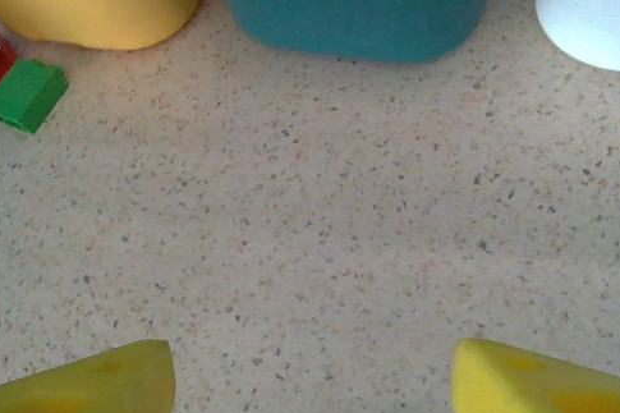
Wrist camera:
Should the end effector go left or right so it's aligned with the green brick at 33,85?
Left, that's it.
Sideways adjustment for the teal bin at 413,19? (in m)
For the teal bin at 413,19: 0.05 m to the right.
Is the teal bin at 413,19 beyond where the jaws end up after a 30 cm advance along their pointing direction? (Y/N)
N
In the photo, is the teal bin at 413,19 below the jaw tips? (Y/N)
N.
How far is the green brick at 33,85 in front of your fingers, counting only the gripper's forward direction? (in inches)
Looks like 9 in.
